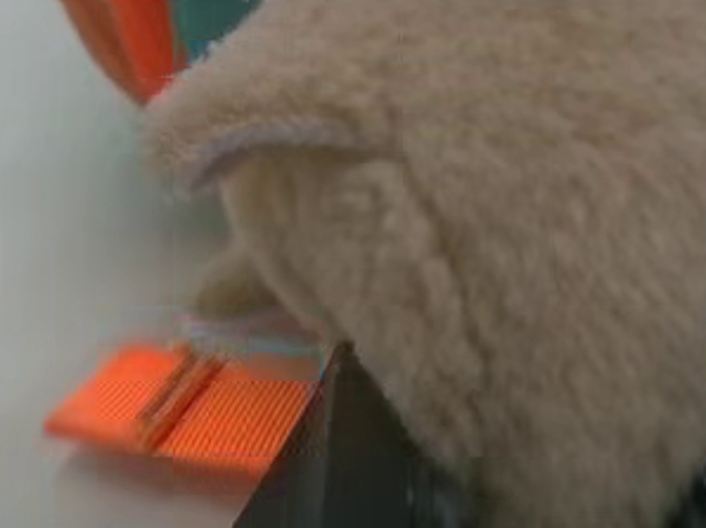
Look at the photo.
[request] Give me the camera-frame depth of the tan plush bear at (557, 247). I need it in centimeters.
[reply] I'd estimate 6.2 centimeters.
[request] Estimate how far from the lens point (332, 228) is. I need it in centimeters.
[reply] It's roughly 7.0 centimeters from the lens.
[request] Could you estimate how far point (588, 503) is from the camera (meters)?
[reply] 0.063 meters from the camera.
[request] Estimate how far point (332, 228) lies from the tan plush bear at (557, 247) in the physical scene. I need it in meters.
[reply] roughly 0.017 meters
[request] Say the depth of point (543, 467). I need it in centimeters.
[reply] It's roughly 6.3 centimeters from the lens.
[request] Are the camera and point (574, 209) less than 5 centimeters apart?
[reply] No
